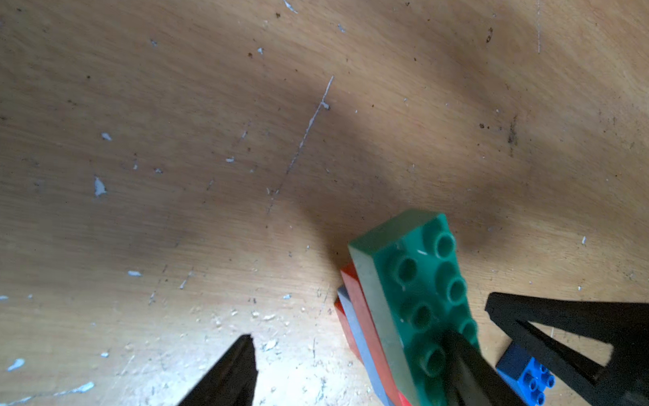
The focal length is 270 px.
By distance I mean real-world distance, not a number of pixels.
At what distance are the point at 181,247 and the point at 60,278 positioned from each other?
0.04 m

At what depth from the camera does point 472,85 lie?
0.20m

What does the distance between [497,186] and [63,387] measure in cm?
27.6

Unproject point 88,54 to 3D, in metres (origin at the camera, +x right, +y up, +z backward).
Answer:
(-0.099, 0.059, -0.119)

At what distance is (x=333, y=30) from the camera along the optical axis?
0.15 meters

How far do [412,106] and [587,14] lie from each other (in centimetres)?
25.3

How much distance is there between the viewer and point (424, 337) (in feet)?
0.29

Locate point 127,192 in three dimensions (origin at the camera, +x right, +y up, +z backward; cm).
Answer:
(-8.6, 0.4, -12.6)

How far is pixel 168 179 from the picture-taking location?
131mm

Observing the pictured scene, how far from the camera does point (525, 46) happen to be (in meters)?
0.22

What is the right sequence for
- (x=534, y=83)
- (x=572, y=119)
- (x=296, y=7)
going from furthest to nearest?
(x=572, y=119)
(x=534, y=83)
(x=296, y=7)

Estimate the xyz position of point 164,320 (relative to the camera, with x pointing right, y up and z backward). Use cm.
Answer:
(-7.4, -5.1, -13.3)

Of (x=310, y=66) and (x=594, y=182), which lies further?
(x=594, y=182)

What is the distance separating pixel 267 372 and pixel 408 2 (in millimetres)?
229

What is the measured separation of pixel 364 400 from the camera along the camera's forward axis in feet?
0.57

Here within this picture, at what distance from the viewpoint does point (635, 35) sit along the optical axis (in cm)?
29.0

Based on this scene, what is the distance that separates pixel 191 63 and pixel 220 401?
130 millimetres

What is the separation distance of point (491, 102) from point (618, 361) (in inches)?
6.62

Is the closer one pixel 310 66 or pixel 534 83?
pixel 310 66

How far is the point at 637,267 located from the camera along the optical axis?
301 mm

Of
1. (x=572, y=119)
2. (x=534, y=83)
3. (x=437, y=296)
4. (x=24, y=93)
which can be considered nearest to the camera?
(x=437, y=296)

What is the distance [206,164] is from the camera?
0.14 m

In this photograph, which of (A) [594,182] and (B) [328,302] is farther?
(A) [594,182]
